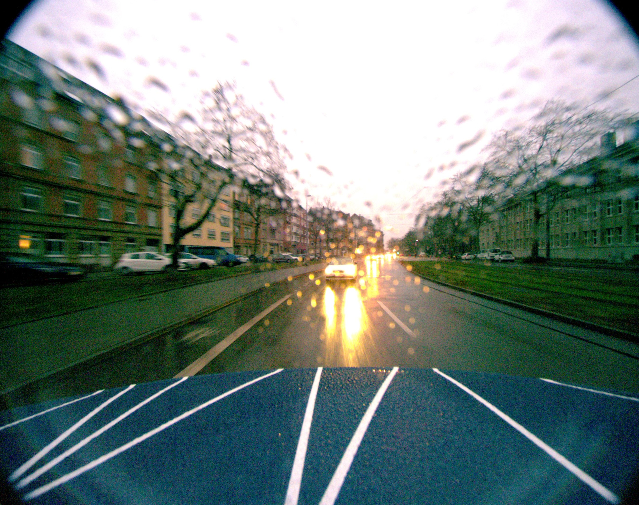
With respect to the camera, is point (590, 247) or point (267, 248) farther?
point (267, 248)

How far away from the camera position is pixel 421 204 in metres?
76.2

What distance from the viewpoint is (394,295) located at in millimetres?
8800

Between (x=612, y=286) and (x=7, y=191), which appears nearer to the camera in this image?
(x=612, y=286)

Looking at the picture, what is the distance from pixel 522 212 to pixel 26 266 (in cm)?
6439

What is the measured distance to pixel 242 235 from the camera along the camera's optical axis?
43340 mm

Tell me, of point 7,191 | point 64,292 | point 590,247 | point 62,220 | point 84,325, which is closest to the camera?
point 84,325

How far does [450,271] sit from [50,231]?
31650mm

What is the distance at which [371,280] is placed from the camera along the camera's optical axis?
44.0 ft

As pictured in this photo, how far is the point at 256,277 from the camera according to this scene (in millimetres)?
15084

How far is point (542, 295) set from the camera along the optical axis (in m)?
7.16

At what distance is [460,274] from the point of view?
45.0ft

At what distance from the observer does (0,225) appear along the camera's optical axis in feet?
52.3

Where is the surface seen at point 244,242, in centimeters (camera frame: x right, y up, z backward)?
(-1483, 245, -4384)

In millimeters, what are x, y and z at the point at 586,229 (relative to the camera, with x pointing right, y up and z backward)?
(36014, 3441, -30387)

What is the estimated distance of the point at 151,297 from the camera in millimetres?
8127

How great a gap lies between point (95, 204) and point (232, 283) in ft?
65.4

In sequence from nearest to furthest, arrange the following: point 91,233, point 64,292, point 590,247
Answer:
point 64,292 < point 91,233 < point 590,247

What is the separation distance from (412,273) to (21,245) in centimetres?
2927

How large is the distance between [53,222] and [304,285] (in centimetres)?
2234

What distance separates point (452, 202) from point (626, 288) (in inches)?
1571

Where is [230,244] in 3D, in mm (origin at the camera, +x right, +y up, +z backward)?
(-16008, 1913, -39950)
